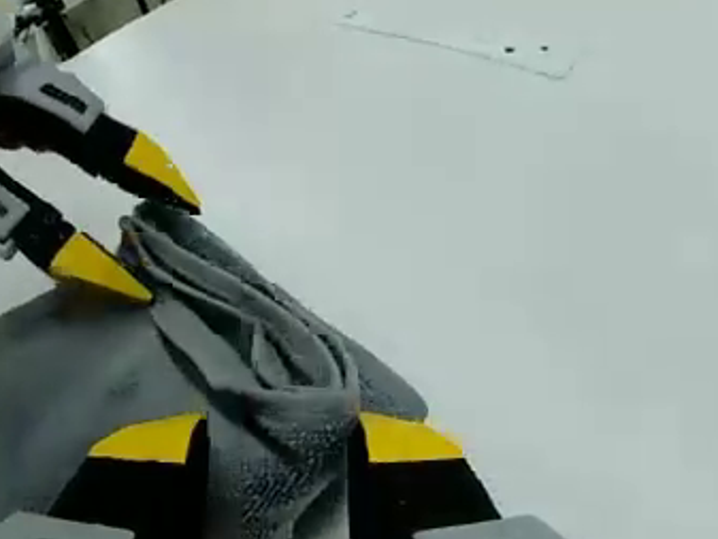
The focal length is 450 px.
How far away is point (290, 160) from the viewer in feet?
1.00

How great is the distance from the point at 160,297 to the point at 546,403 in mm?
175

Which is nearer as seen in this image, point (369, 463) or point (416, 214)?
point (369, 463)

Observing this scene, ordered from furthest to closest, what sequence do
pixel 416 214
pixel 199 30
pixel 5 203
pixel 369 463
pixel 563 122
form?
1. pixel 199 30
2. pixel 563 122
3. pixel 416 214
4. pixel 5 203
5. pixel 369 463

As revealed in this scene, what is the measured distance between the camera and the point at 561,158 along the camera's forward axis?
26.5 centimetres

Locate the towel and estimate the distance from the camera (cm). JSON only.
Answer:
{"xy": [41, 382], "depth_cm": 16.3}

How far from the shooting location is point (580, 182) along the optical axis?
250 mm

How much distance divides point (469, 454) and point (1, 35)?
0.850ft

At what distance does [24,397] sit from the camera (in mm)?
158

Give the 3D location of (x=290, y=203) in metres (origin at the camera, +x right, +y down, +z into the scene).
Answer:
(-0.042, -0.041, 0.279)

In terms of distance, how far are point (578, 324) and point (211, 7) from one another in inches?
27.05

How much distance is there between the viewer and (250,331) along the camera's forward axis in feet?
0.52

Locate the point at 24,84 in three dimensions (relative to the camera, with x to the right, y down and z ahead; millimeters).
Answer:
(-154, -86, 156)

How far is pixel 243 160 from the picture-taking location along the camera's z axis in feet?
1.04

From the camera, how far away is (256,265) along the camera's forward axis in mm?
250

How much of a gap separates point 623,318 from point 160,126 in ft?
1.30

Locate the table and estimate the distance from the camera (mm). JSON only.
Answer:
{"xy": [582, 169], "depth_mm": 256}

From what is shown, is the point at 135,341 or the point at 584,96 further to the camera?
the point at 584,96

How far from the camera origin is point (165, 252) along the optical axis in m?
0.19
